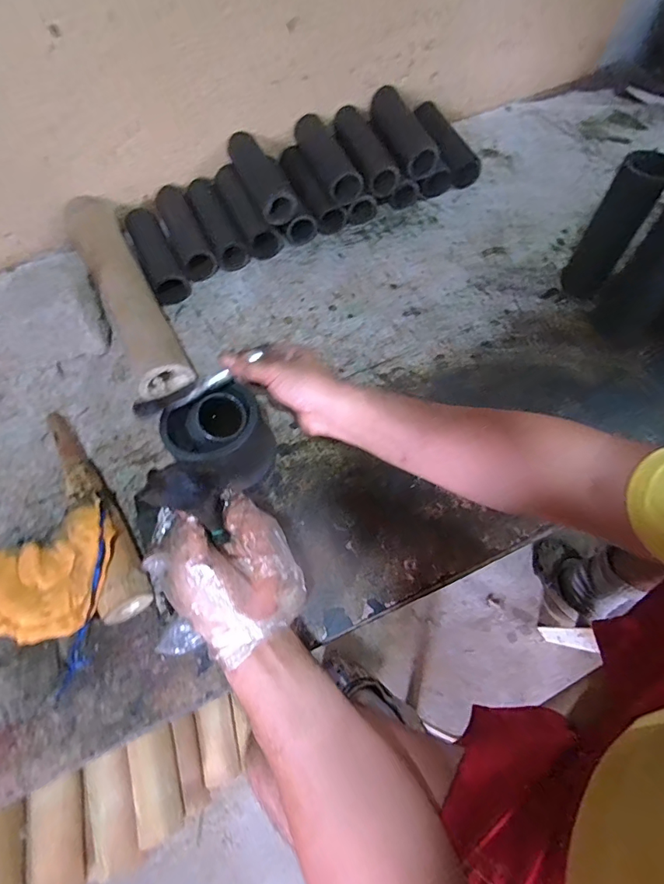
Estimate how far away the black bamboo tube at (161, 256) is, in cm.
69.4
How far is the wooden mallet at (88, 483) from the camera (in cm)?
51.1
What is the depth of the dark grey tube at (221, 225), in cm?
73.1
